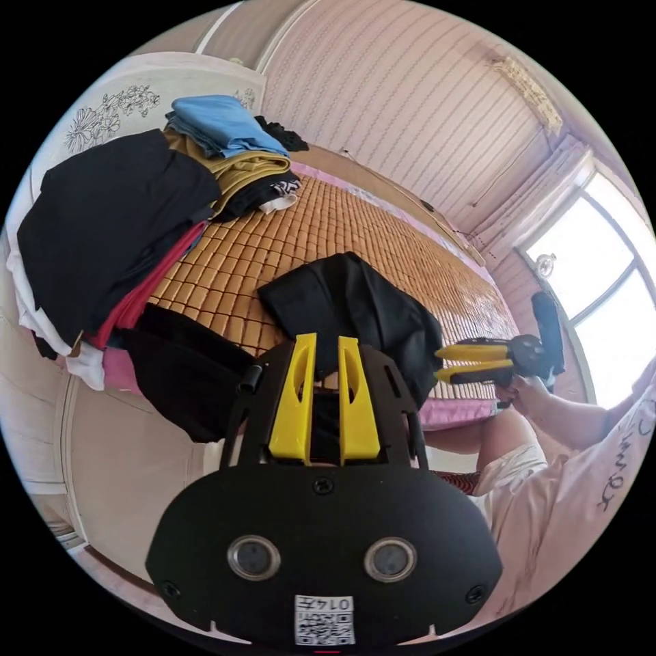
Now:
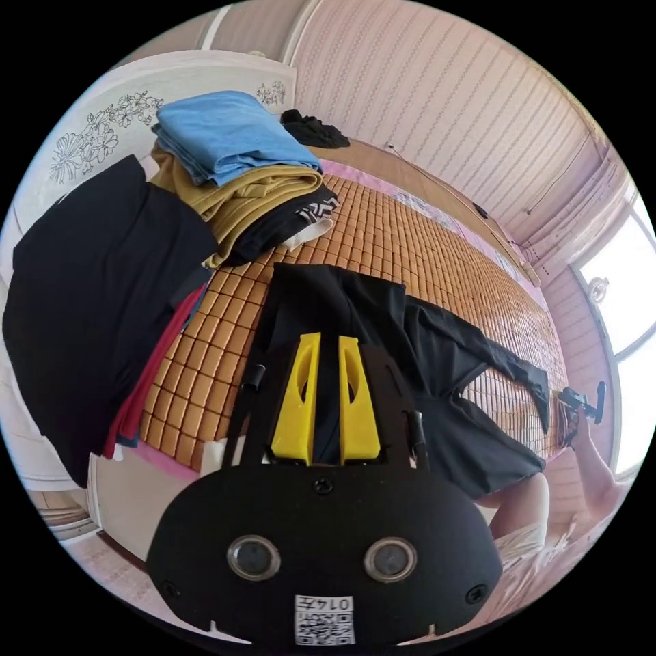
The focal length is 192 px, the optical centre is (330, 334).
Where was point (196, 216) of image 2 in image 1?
[210, 173]
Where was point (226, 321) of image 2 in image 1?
[218, 254]
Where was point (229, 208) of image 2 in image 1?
[227, 175]
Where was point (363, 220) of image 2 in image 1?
[320, 202]
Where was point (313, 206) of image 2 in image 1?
[283, 183]
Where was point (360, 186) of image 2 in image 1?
[317, 180]
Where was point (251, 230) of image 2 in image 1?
[240, 193]
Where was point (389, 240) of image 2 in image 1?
[341, 216]
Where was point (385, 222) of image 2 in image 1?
[337, 205]
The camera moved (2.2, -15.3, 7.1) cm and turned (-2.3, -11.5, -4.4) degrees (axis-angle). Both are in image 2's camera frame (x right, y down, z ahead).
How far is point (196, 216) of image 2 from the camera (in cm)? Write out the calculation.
In image 1: (210, 173)
Lens distortion: too large to triangulate
Depth ≈ 16.3 cm
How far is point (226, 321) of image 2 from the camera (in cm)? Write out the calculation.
In image 1: (218, 254)
Lens distortion: too large to triangulate
Depth ≈ 25.6 cm
